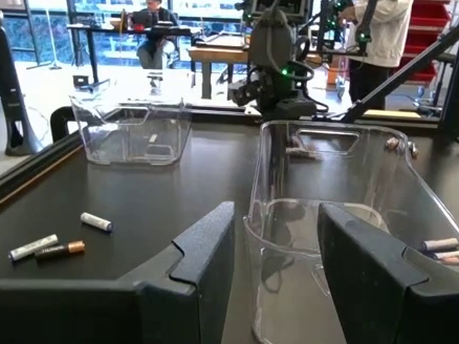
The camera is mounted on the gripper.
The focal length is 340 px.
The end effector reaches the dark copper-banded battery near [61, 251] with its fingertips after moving 19.4 cm to the left, 14.2 cm down and 18.4 cm forward.
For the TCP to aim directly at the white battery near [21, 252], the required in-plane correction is 23.1 cm to the left and 14.0 cm down.
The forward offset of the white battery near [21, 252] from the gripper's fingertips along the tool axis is 17.9 cm.
